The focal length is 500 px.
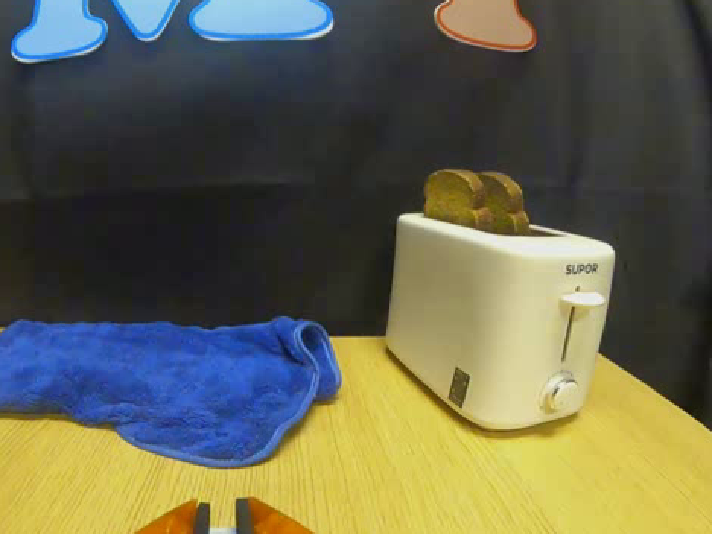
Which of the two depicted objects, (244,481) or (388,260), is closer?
(244,481)

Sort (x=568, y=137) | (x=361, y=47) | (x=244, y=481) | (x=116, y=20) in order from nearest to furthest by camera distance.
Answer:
(x=244, y=481) → (x=116, y=20) → (x=361, y=47) → (x=568, y=137)

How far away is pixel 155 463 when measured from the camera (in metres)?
0.268

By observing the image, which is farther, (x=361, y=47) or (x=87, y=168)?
(x=361, y=47)

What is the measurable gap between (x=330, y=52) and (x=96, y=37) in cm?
25.0

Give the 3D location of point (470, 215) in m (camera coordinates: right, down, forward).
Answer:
(0.099, -0.049, 0.401)

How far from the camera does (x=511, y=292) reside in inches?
12.64

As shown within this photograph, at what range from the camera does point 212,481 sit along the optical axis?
10.16 inches

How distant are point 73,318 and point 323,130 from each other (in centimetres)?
36.7

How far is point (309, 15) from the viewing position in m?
0.466

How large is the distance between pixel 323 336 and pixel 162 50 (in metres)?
0.362

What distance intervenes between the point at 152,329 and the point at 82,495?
21.8 cm

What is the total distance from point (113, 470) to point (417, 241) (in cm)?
33.0

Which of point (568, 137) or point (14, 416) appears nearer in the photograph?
point (14, 416)

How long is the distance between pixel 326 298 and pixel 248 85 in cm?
27.6

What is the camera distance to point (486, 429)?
349mm

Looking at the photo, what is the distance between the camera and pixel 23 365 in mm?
325

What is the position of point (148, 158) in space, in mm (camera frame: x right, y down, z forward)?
(-205, -130, 452)

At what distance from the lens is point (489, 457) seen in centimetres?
30.9

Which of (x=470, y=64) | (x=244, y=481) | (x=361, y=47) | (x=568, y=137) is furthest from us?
(x=568, y=137)

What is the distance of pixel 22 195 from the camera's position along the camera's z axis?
0.422 m

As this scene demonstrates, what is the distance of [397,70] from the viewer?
20.29 inches

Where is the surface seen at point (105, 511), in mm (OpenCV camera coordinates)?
(-129, 156, 210)
